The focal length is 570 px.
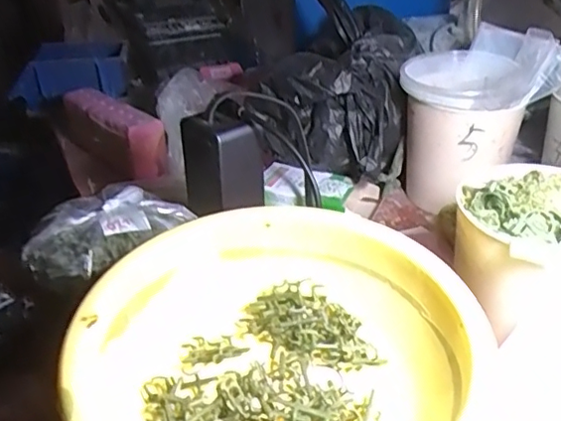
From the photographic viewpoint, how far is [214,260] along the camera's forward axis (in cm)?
40.6

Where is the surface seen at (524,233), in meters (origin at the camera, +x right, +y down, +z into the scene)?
(0.149, 0.014, 0.338)

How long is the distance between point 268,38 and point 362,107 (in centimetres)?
37.9

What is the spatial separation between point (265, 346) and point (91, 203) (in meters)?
0.189

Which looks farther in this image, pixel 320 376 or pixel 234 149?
pixel 234 149

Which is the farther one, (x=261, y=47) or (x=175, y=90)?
(x=261, y=47)

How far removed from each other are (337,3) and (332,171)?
175 mm

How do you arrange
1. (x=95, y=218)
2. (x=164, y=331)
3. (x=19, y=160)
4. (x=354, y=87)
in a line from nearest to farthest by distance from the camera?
(x=164, y=331), (x=95, y=218), (x=354, y=87), (x=19, y=160)

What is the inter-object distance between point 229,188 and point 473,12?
407mm

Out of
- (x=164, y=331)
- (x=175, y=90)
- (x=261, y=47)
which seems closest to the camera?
(x=164, y=331)

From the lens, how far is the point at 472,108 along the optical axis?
0.501m

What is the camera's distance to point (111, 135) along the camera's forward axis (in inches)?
27.37

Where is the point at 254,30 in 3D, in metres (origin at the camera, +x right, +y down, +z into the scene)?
(-0.040, -0.284, 0.896)

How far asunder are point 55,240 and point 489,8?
94.1cm

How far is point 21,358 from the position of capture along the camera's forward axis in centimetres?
41.3

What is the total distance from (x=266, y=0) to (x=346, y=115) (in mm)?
382

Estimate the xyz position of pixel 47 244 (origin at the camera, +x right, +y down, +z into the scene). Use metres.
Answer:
(-0.177, 0.026, 0.439)

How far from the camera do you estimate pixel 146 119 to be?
67.8cm

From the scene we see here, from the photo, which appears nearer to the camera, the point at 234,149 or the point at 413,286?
the point at 413,286

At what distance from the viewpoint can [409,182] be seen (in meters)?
0.590

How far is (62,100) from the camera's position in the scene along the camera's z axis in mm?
851

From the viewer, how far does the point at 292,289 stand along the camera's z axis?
15.93 inches

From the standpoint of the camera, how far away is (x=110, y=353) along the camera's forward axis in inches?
13.17
